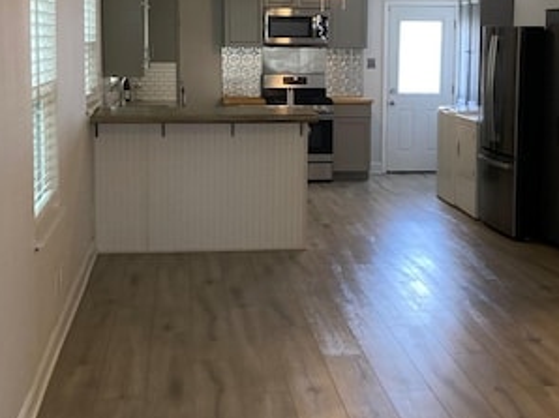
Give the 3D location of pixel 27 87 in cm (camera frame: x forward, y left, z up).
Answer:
(399, 107, 52)

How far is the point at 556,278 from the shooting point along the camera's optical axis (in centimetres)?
648

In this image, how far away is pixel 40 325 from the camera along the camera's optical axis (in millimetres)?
4447

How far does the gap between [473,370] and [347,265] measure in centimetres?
219

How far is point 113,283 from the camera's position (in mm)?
6303

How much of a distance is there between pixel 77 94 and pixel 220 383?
242 cm

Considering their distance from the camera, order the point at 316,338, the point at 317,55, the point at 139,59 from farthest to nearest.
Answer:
the point at 317,55
the point at 139,59
the point at 316,338

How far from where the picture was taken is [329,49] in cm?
1089

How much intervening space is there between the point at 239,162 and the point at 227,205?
13.6 inches

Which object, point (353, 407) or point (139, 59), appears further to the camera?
point (139, 59)

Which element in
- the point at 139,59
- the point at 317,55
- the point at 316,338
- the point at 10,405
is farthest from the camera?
the point at 317,55

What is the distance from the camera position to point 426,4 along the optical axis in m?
11.1

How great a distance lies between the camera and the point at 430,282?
6425mm

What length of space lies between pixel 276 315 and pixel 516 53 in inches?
125

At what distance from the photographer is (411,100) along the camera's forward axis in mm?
11268

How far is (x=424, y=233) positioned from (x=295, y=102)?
10.5 feet

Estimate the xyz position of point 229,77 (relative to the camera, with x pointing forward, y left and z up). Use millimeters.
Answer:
(10539, 564, 1495)

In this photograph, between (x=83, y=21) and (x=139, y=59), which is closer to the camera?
(x=83, y=21)

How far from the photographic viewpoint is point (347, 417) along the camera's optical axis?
13.7 ft

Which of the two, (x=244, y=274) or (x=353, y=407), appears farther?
(x=244, y=274)

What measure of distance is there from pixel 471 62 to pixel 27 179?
23.0ft

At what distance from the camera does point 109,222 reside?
23.3ft

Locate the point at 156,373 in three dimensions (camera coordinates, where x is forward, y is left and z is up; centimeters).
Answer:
(468, 60, -80)
